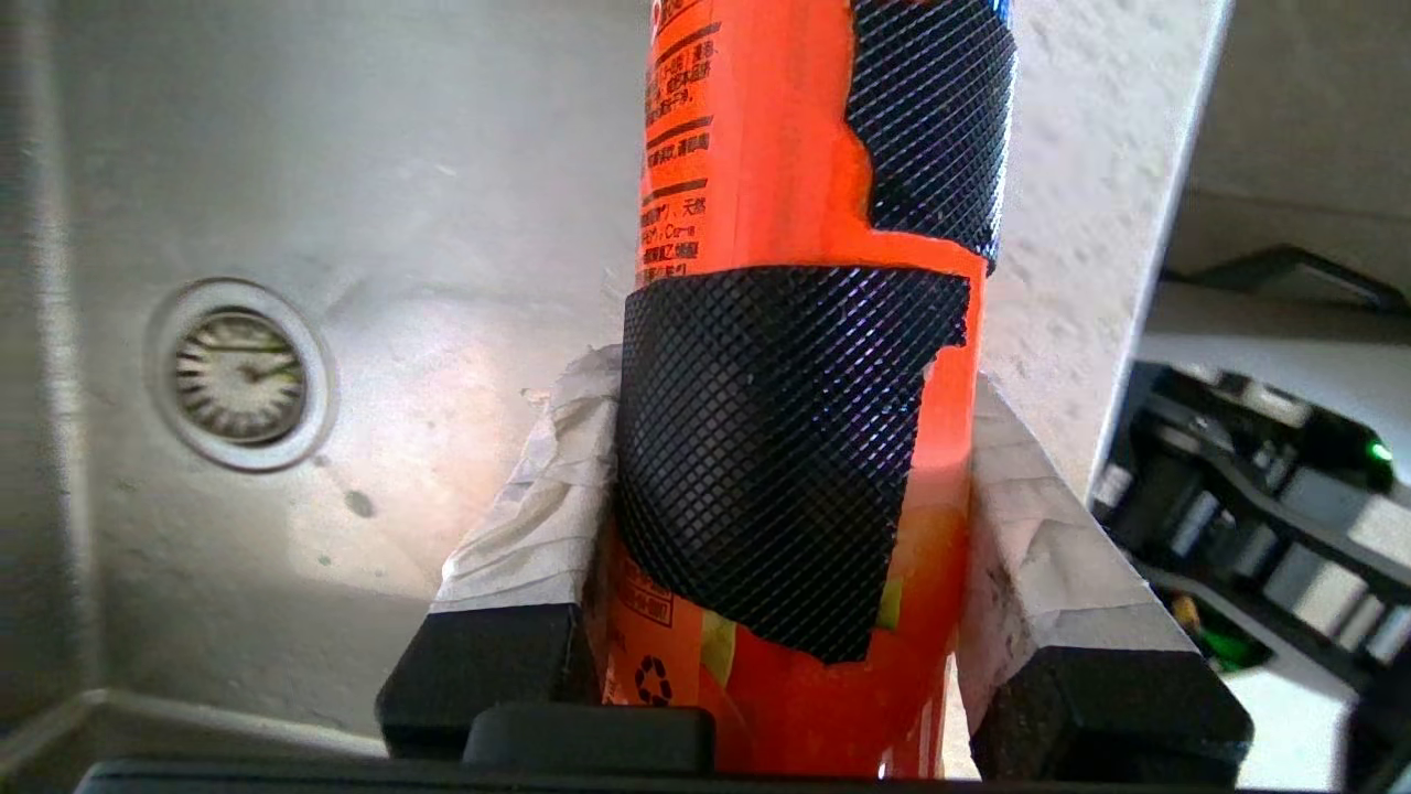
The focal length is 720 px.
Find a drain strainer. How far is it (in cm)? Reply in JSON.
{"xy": [243, 376], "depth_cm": 41.5}
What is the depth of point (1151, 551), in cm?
82.8
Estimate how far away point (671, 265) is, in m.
0.107
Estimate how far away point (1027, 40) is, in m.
0.164
